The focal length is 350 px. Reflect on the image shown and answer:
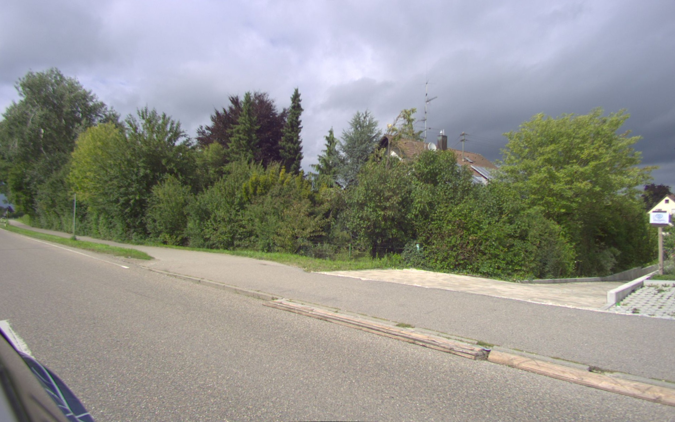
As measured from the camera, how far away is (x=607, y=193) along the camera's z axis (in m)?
14.4

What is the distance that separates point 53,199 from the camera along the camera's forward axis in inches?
1631

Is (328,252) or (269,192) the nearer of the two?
(328,252)

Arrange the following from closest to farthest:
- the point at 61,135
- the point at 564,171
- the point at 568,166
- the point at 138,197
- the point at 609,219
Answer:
the point at 564,171, the point at 568,166, the point at 609,219, the point at 138,197, the point at 61,135

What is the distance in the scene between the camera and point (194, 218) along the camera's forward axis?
69.3ft

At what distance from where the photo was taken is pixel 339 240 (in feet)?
63.3

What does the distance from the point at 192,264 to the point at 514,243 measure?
1088 cm

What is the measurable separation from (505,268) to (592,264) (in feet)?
27.0

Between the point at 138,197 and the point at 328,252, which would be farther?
the point at 138,197

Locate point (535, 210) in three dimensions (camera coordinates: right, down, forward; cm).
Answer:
(754, 0, 1303)

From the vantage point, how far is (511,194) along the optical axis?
13074 mm

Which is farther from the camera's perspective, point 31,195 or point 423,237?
point 31,195

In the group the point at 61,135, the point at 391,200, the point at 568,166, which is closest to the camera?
the point at 391,200

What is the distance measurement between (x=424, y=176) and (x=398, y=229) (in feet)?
9.24

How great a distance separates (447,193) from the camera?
12.2 metres

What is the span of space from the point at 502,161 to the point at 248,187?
1289 centimetres

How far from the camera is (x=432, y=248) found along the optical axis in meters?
11.5

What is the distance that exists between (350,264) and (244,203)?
10.0 m

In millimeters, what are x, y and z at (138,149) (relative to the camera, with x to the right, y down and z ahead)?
(-13214, -3995, 23934)

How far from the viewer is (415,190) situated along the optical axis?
494 inches

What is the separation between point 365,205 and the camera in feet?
41.5

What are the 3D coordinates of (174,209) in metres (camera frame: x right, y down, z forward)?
(-10.12, 0.00, 22.55)

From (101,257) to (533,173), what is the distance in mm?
16756
